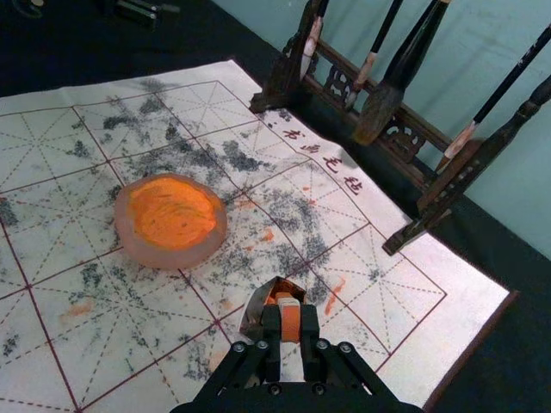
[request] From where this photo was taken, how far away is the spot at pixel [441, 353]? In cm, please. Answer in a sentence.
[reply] From the lens, the spot at pixel [441, 353] is about 28.1 cm away.
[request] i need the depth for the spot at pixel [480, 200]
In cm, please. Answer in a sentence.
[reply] The estimated depth of the spot at pixel [480, 200] from the camera is 42.5 cm.
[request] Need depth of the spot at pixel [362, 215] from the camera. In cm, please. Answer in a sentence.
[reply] The spot at pixel [362, 215] appears at a camera distance of 36.7 cm.
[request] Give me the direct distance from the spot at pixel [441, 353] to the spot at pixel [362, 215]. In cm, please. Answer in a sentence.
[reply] The Euclidean distance from the spot at pixel [441, 353] to the spot at pixel [362, 215] measures 14.9 cm.
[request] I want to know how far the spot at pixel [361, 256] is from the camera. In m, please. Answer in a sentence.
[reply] From where the picture was taken, the spot at pixel [361, 256] is about 0.327 m away.
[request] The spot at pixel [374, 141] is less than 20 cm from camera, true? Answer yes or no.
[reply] no
